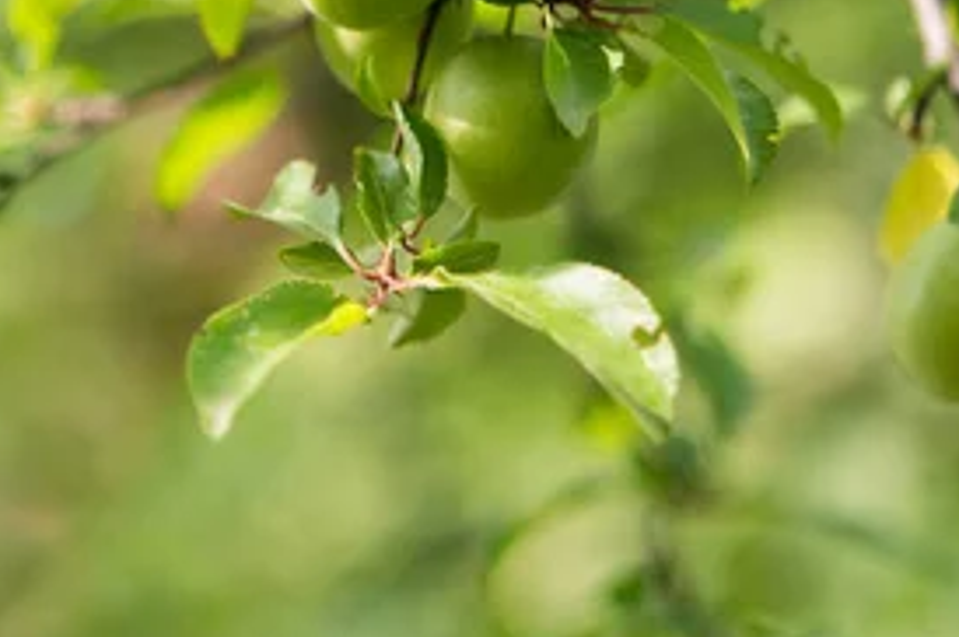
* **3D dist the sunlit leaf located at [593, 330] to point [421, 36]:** 0.088 metres
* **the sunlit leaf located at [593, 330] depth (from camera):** 0.521 metres
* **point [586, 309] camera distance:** 0.531 metres
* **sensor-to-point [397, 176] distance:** 0.563 metres
